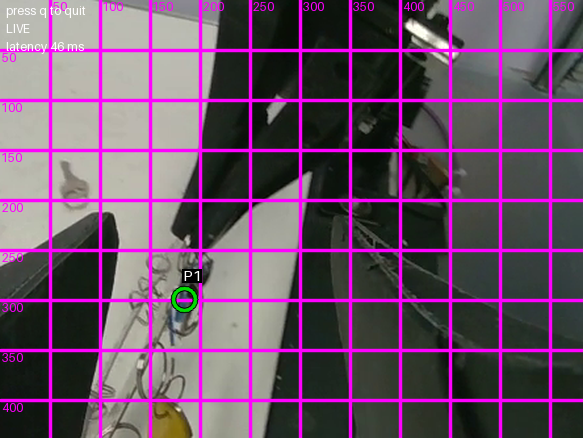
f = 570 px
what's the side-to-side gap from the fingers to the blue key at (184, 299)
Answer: 1.7 centimeters left
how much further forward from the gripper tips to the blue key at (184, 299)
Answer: 1.7 centimeters
